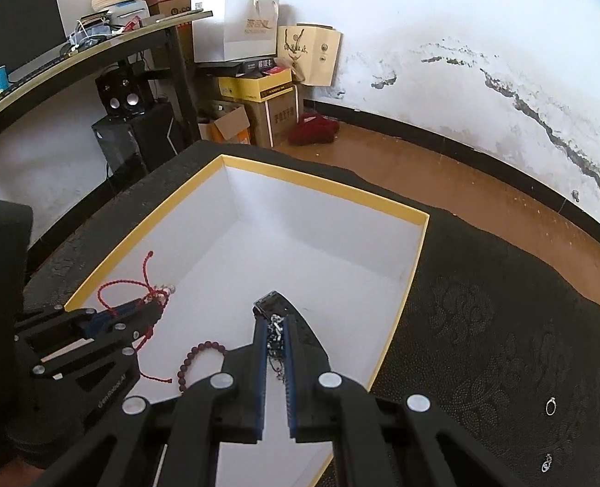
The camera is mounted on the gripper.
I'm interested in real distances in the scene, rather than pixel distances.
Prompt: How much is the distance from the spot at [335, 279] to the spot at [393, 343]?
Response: 0.098 m

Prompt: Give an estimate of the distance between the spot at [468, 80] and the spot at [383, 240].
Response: 1.298 m

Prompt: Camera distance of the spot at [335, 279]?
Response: 0.320 m

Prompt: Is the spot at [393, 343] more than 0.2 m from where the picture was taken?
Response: yes

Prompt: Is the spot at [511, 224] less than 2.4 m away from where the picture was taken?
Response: yes

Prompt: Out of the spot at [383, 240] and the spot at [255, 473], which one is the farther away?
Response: the spot at [383, 240]

